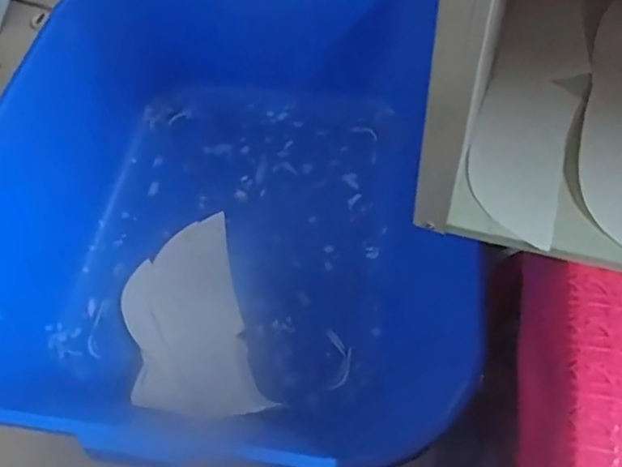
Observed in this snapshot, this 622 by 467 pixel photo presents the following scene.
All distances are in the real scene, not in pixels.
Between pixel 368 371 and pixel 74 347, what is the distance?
1.101 feet

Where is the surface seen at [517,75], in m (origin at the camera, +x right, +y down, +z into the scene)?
(0.143, -0.109, 0.402)

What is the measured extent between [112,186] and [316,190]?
26.3 cm

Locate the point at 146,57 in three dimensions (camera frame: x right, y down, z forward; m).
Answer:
(-0.231, -0.247, 0.819)

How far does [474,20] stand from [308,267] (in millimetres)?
489

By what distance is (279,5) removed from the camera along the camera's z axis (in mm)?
818

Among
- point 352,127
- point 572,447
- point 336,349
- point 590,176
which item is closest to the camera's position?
point 572,447

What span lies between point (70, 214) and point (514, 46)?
1.739ft

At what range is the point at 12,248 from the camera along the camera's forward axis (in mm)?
640

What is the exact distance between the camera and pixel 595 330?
31.9 cm

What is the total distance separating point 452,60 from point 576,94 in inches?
7.31

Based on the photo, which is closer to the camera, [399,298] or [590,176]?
[590,176]

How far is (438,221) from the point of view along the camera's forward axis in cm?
35.6

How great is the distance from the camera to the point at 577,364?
0.310 metres

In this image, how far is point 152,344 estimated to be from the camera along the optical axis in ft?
2.119

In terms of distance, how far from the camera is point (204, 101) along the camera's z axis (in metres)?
0.861

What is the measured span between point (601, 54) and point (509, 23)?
68 millimetres

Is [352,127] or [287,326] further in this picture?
[352,127]

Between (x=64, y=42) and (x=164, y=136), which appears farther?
(x=164, y=136)

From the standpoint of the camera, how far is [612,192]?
355 millimetres

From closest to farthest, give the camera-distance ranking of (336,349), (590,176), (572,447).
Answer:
1. (572,447)
2. (590,176)
3. (336,349)

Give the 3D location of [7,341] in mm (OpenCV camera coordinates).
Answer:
(-323, 115, 621)

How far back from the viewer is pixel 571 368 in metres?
0.311
